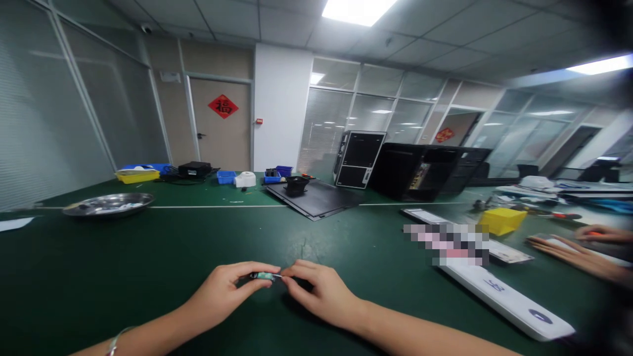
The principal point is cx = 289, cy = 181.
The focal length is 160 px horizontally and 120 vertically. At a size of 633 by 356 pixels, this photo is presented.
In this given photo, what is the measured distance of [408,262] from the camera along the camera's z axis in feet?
1.15

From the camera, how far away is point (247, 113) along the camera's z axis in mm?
2625

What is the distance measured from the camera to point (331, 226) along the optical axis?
49.6 cm

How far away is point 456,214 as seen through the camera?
2.302 feet

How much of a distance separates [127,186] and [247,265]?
0.89m

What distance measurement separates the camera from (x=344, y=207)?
653 millimetres

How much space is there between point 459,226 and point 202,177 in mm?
1101

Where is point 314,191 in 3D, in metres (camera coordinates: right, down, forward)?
(0.127, 0.069, 0.801)

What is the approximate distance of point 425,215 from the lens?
0.59 m

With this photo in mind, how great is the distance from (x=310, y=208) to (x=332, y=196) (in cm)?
21.6

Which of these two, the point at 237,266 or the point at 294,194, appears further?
the point at 294,194

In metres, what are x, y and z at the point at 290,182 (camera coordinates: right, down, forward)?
(0.002, 0.004, 0.743)

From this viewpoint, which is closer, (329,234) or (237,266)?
(237,266)

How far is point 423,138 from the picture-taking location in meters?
3.26

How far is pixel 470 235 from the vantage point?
0.43 meters

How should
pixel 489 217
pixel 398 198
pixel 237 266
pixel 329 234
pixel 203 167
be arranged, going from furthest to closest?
1. pixel 203 167
2. pixel 398 198
3. pixel 489 217
4. pixel 329 234
5. pixel 237 266

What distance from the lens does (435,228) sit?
1.483 ft

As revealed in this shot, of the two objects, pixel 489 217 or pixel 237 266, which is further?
pixel 489 217

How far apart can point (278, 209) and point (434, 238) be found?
0.49 metres

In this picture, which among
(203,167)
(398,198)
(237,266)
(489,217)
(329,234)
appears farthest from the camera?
(203,167)

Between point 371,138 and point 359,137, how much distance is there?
0.178 feet

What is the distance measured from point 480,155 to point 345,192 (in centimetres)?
75.4

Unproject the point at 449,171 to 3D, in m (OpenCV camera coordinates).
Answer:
(0.734, -0.063, 0.715)
